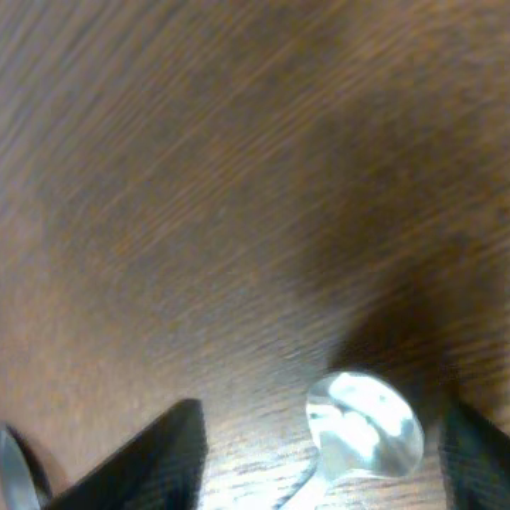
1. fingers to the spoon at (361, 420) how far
Roughly 1.0 cm.
